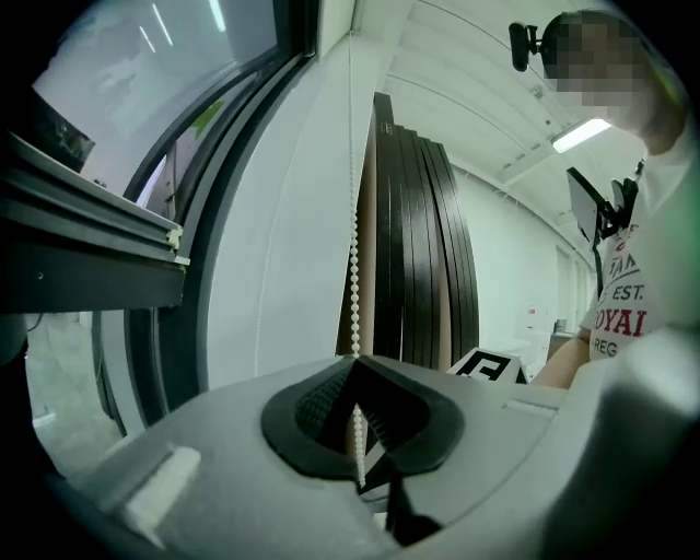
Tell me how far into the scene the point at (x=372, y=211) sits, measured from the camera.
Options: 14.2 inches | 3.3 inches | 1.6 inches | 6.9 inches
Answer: 14.2 inches
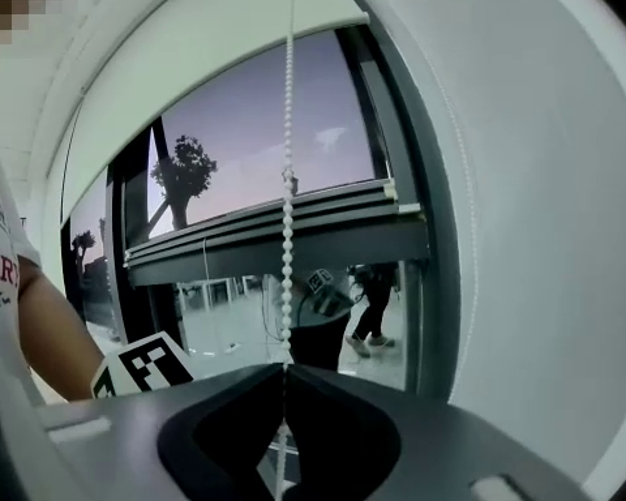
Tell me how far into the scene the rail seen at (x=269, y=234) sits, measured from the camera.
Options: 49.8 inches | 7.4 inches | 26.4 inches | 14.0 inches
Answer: 14.0 inches
